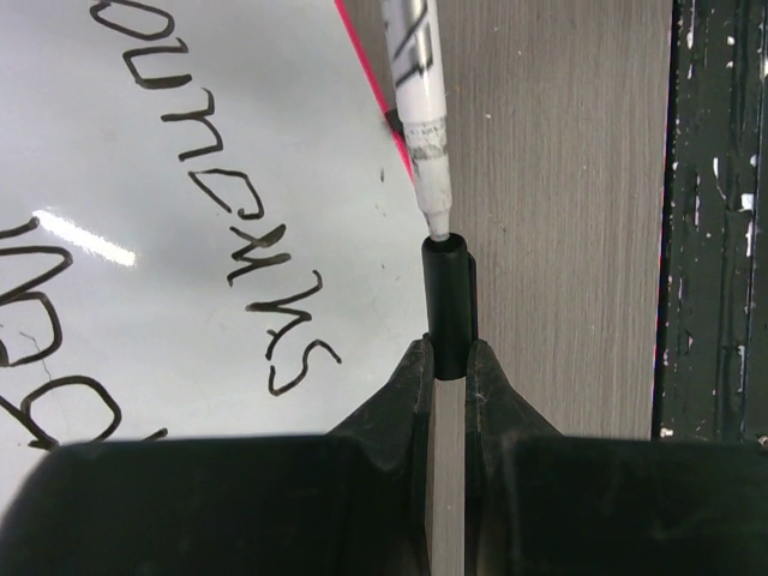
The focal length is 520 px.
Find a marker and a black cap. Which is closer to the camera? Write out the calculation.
Marker: pixel (419, 97), depth ≈ 10.0 cm
Black cap: pixel (449, 282), depth ≈ 12.2 cm
Depths: 10.0 < 12.2
Answer: marker
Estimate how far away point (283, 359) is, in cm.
26.0
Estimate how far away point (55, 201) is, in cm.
20.8
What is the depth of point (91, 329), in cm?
20.8
